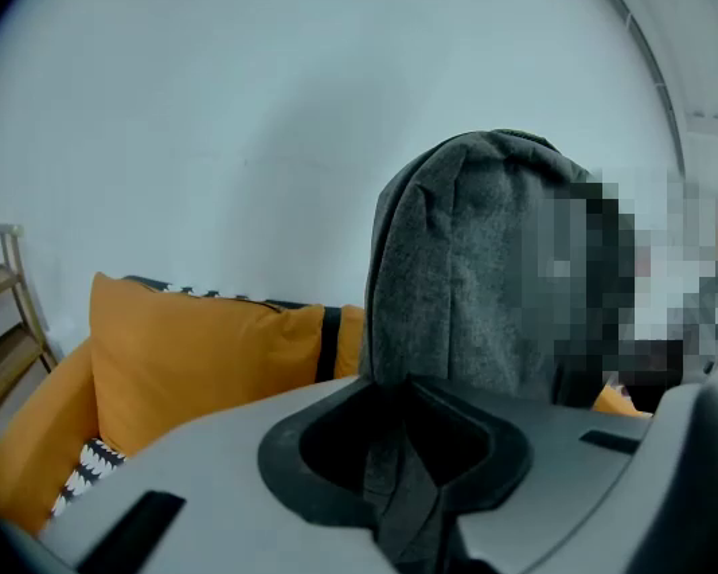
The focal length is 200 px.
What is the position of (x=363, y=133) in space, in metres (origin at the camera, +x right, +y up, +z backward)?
(0.002, 0.308, -0.347)

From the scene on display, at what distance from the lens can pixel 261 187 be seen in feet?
1.198

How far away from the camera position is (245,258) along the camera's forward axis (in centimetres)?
41.6

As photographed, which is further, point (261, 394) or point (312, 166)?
point (312, 166)

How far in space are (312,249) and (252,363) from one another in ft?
0.818

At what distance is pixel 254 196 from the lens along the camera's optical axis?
1.216 feet

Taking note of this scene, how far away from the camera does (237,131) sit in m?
0.311

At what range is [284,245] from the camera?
1.373 ft

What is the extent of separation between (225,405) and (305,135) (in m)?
0.503

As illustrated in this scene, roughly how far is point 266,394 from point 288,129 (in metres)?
0.475

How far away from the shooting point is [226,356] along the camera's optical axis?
0.292 m

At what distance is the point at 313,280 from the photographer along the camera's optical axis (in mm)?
457

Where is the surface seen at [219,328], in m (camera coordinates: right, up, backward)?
(-0.227, -0.069, -0.303)

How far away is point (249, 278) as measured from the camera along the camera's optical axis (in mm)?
435

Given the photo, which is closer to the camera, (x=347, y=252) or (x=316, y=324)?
(x=316, y=324)

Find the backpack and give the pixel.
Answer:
(477, 277)

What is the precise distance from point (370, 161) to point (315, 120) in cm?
13.9

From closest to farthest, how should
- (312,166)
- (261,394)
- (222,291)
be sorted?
(261,394), (312,166), (222,291)
